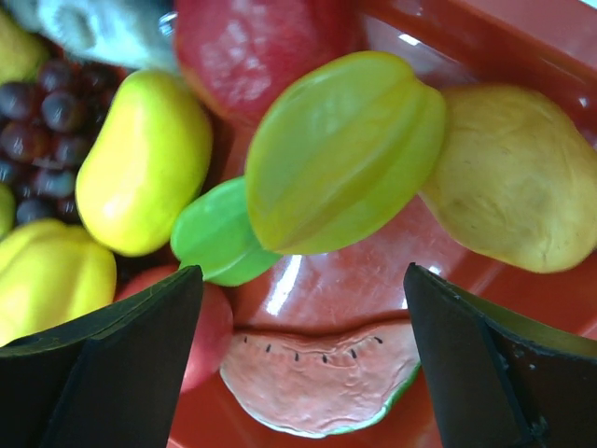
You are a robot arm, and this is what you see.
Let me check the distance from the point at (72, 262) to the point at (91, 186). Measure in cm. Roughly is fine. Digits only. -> 4
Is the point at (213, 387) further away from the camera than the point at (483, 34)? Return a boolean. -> True
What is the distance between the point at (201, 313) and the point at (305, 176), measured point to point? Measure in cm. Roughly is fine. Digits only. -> 12
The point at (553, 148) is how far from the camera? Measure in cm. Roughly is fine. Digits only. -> 13
